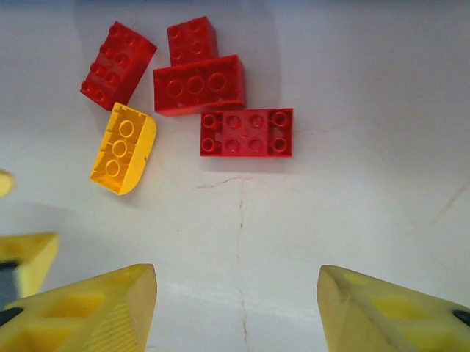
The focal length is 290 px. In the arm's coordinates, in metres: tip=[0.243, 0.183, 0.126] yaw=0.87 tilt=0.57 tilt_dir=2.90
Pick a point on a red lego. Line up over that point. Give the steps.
Red lego: at (126, 53)
Spot straight below the gripper: (281, 230)
Offset right in the image ≈ -0.114 m
Offset up in the image ≈ 0.132 m
Image right, in the arm's axes = (cos(yaw), sin(yaw)) = (cos(0.87), sin(0.87)) = (0.645, 0.764)
Image up, in the arm's axes = (-sin(yaw), cos(yaw)) = (-0.764, 0.645)
Move = offset right × image right + offset up × image up = -0.114 × (0.645, 0.764) + 0.132 × (-0.764, 0.645) = (-0.174, -0.002) m
Target = tip + move = (0.243, 0.183) + (-0.174, -0.002) = (0.069, 0.181) m
Distance to move = √((-0.174)² + (-0.002)²) = 0.174 m
Lined up already (within 0.02 m)? 0.174 ≥ 0.02, so no
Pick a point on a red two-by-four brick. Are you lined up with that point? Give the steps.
Red two-by-four brick: at (189, 88)
Spot straight below the gripper: (281, 230)
Offset right in the image ≈ -0.060 m
Offset up in the image ≈ 0.100 m
Image right, in the arm's axes = (cos(yaw), sin(yaw)) = (cos(0.87), sin(0.87)) = (0.645, 0.764)
Image up, in the arm's axes = (-sin(yaw), cos(yaw)) = (-0.764, 0.645)
Move = offset right × image right + offset up × image up = -0.060 × (0.645, 0.764) + 0.100 × (-0.764, 0.645) = (-0.115, 0.019) m
Target = tip + move = (0.243, 0.183) + (-0.115, 0.019) = (0.128, 0.202) m
Distance to move = √((-0.115)² + 0.019²) = 0.117 m
Lined up (within 0.02 m)? 0.117 ≥ 0.02, so no
